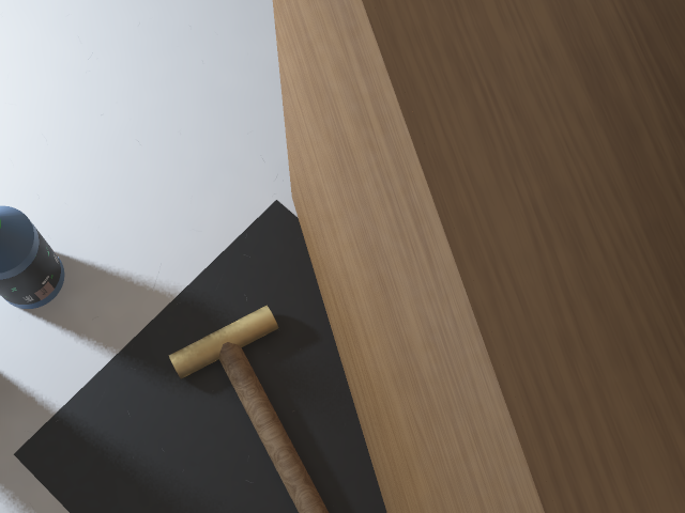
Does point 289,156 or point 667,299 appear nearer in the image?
point 667,299

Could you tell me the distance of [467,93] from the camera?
37.3 cm

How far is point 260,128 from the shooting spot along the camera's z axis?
1073 mm

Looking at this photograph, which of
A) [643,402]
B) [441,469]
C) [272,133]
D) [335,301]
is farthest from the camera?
[272,133]

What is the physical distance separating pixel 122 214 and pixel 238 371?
0.736 feet

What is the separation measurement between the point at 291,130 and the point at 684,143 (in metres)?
0.508

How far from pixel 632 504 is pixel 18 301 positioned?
0.781m

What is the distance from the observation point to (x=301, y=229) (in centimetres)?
103.1

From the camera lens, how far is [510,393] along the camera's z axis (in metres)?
0.332

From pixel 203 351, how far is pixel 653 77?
656 mm

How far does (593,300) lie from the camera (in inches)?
13.53

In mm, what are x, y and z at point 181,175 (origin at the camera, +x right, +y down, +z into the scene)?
(-176, -88, 1052)

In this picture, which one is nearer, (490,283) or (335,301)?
(490,283)

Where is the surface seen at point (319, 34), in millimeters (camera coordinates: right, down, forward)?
(-13, -121, 525)

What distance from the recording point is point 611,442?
0.326 metres

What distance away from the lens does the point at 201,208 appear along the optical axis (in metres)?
1.039

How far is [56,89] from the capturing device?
42.84 inches
